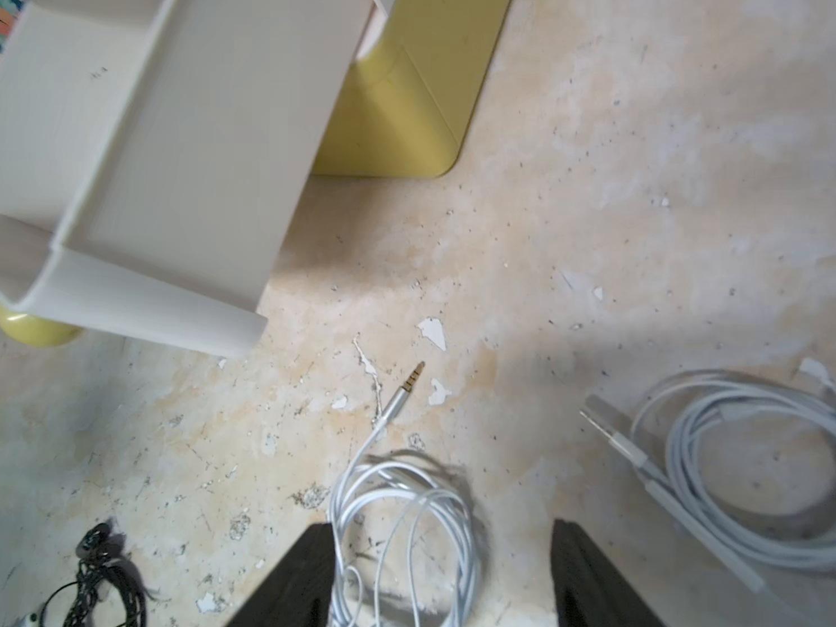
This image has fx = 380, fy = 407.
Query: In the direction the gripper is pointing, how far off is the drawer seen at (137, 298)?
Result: 30 mm
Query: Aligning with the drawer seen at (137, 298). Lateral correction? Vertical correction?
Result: left 79 mm; up 50 mm
